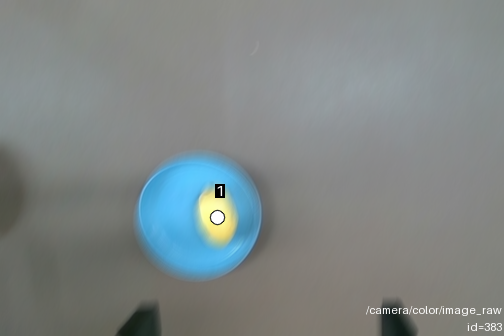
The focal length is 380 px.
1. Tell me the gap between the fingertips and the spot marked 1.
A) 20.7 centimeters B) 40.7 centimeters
B)
